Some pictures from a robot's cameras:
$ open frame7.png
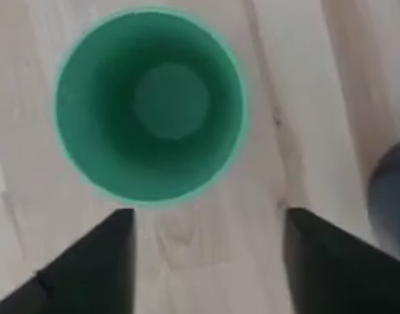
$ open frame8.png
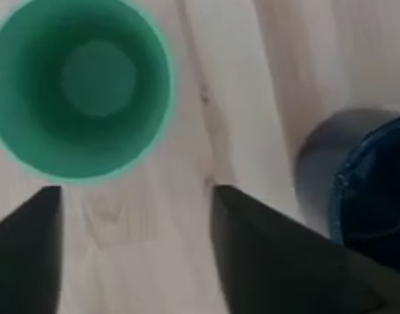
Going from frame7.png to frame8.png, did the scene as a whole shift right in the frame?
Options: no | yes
no
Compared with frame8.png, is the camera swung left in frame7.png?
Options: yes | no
yes
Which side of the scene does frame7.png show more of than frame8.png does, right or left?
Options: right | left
left
